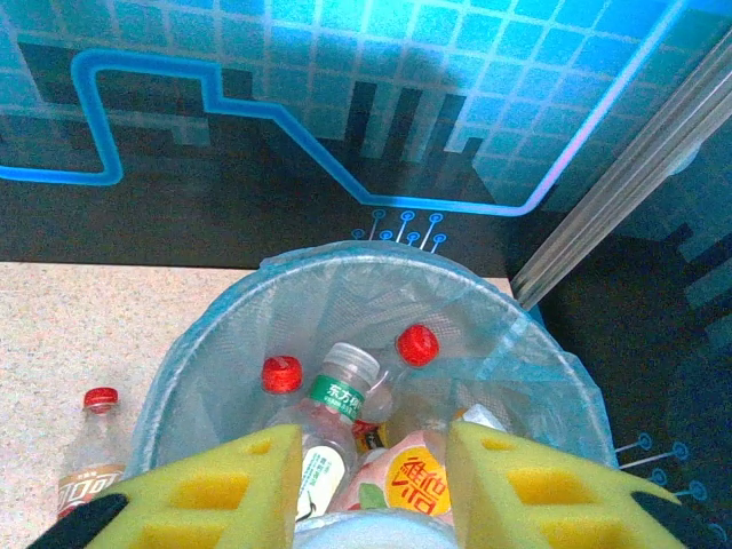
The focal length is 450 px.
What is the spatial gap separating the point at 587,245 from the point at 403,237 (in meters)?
0.24

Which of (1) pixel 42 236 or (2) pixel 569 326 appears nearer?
(1) pixel 42 236

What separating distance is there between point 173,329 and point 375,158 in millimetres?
316

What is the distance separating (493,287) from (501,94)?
210 millimetres

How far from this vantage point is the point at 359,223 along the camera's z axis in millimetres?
556

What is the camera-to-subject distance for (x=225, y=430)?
0.30 m

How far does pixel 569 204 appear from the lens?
558 millimetres

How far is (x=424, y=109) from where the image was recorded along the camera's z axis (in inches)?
16.69

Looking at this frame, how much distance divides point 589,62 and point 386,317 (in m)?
0.29

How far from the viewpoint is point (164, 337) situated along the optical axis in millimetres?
534

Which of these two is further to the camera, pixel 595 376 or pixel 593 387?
pixel 595 376

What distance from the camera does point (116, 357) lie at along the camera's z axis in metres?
0.51

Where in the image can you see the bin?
(230, 344)

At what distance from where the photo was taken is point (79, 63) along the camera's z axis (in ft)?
1.17

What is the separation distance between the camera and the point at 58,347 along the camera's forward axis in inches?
19.79

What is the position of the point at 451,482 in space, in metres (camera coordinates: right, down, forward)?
(0.017, 0.042, 0.092)

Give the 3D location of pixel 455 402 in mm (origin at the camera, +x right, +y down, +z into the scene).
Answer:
(68, 95, 344)
